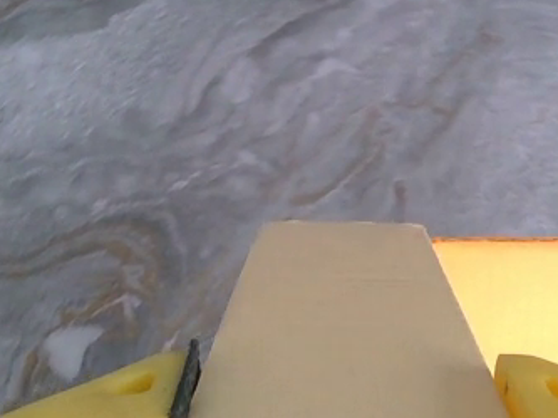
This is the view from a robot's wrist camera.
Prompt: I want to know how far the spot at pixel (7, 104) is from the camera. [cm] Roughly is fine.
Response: About 29 cm

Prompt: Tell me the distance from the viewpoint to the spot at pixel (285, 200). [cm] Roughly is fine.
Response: About 29 cm

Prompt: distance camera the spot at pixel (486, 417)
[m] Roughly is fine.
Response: About 0.08 m

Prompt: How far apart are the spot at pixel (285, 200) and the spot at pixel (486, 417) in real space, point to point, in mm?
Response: About 218 mm

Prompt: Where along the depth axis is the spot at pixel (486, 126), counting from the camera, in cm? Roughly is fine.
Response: About 31 cm

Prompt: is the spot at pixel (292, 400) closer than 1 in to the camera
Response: No

